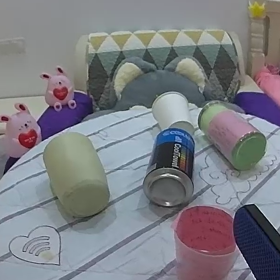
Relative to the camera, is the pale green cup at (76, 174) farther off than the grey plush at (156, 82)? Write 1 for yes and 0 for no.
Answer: 0
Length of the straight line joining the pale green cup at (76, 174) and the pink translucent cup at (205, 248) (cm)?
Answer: roughly 18.0 cm
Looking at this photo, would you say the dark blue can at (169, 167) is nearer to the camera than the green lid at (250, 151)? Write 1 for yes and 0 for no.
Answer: 1
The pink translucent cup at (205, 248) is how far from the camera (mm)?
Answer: roughly 238 mm
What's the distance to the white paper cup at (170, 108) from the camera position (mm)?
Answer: roughly 516 mm
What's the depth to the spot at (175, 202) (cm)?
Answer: roughly 36.1 cm
